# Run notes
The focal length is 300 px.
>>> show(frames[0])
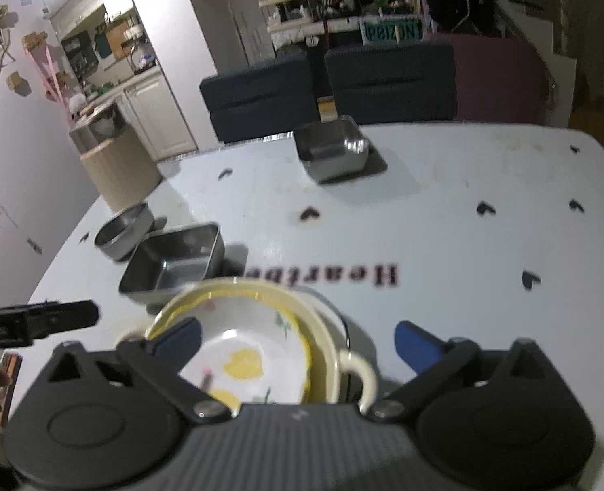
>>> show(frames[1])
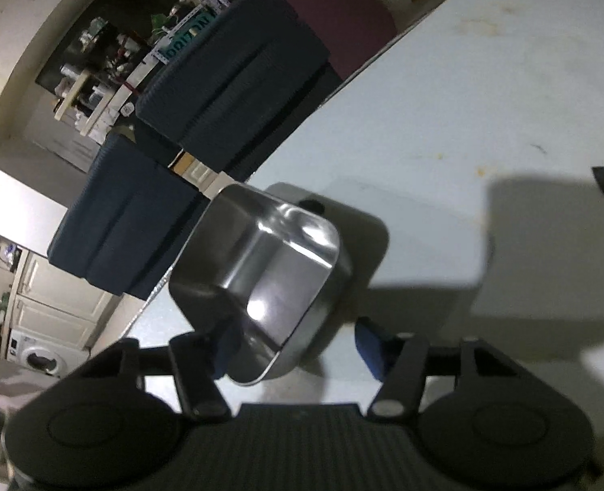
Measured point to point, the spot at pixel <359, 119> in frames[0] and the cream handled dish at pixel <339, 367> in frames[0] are 33.2 inches apart.
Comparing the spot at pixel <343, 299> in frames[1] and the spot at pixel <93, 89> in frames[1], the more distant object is the spot at pixel <93, 89> in frames[1].
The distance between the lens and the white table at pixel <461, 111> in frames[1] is 7.6 inches.
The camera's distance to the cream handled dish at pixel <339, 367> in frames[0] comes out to 7.5 inches.
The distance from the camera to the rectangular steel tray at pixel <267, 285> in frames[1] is 9.3 inches.
